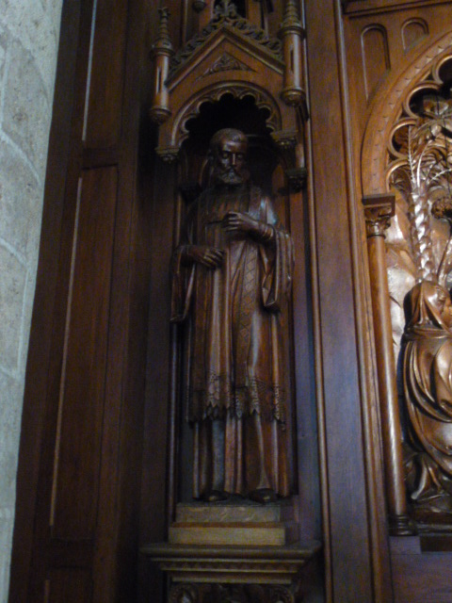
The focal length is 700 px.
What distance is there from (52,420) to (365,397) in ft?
3.93

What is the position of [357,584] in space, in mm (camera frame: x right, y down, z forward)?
(461, 992, 2451)

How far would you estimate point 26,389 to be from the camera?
8.59ft

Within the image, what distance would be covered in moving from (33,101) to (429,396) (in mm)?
2016

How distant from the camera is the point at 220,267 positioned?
9.36 ft

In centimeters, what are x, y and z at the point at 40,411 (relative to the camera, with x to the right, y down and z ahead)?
(-69, 41, 261)

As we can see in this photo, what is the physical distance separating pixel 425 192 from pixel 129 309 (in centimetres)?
157

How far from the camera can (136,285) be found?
115 inches

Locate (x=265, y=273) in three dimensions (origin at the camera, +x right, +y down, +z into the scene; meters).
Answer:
(0.16, -0.11, 2.86)

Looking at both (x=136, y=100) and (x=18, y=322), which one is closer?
(x=18, y=322)

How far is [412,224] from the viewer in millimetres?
3348

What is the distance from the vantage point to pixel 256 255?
9.46 ft

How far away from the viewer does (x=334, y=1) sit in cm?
330

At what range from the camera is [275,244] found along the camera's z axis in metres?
2.84

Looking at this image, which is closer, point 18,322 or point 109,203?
point 18,322

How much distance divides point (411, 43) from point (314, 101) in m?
0.71

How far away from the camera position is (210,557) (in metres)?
2.32

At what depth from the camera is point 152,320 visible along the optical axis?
10.0 ft

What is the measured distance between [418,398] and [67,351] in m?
1.48

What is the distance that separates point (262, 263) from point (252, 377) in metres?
0.50

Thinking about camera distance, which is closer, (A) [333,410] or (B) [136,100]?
(A) [333,410]
